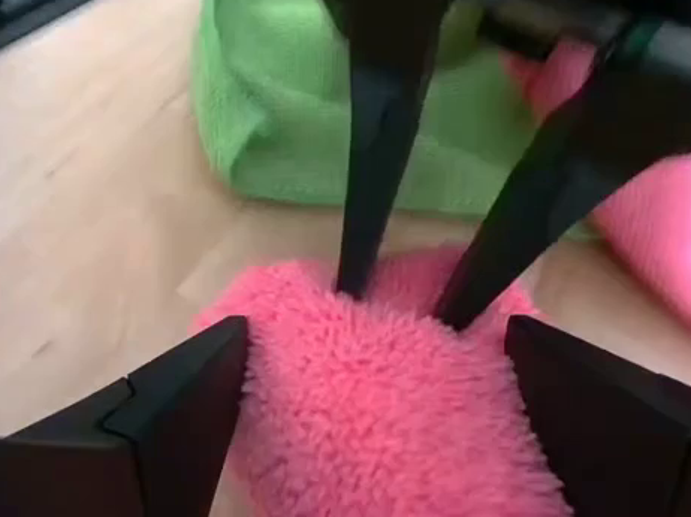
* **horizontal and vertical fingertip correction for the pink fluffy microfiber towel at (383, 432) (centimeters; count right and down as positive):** -0.2, +1.2
